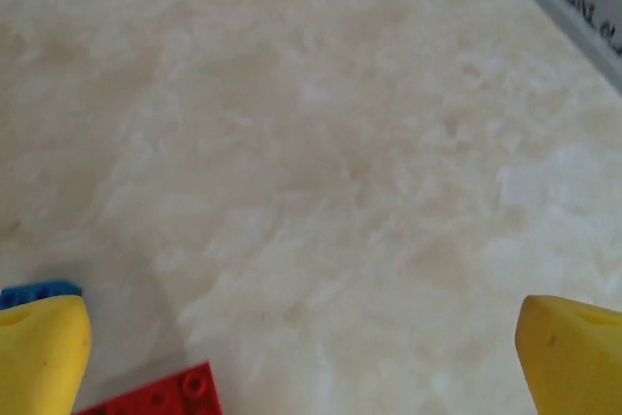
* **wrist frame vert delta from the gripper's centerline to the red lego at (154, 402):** 12 centimetres down
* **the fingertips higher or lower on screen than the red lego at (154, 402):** higher
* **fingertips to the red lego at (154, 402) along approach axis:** 6 centimetres
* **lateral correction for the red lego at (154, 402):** left
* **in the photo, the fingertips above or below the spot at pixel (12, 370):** above
